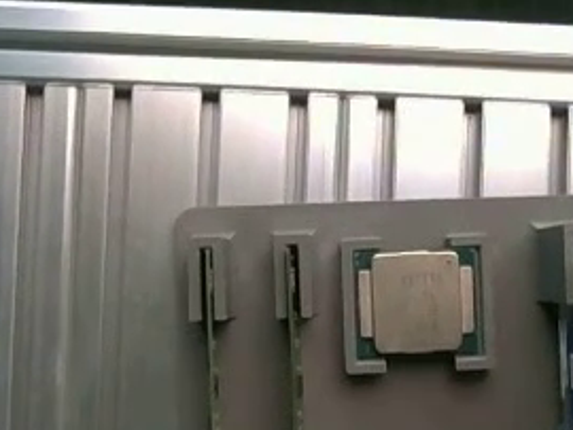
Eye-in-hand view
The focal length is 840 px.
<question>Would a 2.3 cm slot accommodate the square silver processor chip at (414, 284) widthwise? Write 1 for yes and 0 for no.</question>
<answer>0</answer>
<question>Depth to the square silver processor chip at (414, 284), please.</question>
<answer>Close to 35.7 cm.</answer>
